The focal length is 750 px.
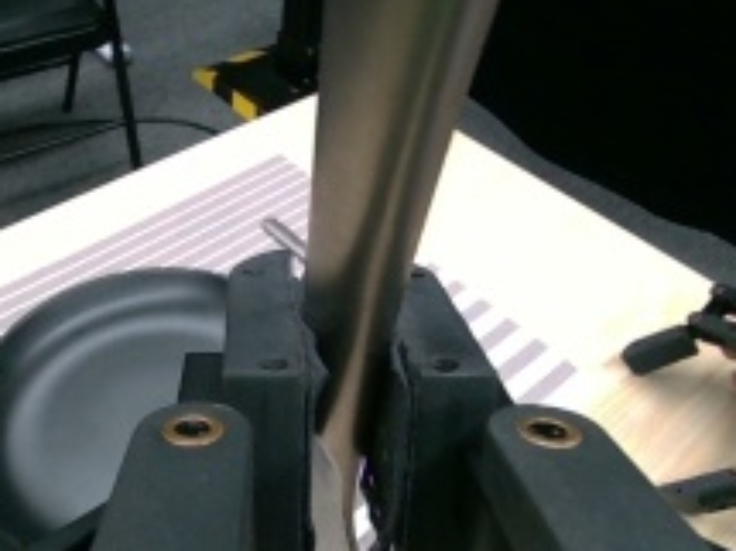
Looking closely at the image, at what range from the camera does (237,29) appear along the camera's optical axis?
2.057m

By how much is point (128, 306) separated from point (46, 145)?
1.298m

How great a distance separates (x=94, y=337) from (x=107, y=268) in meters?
0.075

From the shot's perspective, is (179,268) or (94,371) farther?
(179,268)

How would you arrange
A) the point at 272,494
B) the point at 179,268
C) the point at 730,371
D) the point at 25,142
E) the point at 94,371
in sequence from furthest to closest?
the point at 25,142, the point at 730,371, the point at 179,268, the point at 94,371, the point at 272,494

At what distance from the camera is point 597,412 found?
1.536ft

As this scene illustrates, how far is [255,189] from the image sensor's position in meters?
0.574

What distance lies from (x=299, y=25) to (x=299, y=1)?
0.052 meters

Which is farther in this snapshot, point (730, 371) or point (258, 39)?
point (258, 39)

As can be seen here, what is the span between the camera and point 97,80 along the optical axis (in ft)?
5.868

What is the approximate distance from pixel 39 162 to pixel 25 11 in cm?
45.1

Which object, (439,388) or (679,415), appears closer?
(439,388)

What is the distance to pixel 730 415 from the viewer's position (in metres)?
0.481

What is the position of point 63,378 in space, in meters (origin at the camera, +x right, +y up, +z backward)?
(-0.177, -0.060, -0.410)

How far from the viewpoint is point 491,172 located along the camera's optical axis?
63.1 cm

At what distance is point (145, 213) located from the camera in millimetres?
536

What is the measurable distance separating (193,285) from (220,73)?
144.9 cm

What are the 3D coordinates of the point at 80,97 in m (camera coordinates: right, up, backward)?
(-0.695, 0.431, -1.721)

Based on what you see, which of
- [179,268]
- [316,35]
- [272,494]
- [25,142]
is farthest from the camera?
[316,35]

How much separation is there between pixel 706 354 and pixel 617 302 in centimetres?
6.3

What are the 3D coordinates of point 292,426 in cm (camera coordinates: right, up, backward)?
(-0.8, -1.6, -7.7)

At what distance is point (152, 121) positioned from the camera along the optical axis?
169.0cm

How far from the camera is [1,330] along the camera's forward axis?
44.1 cm
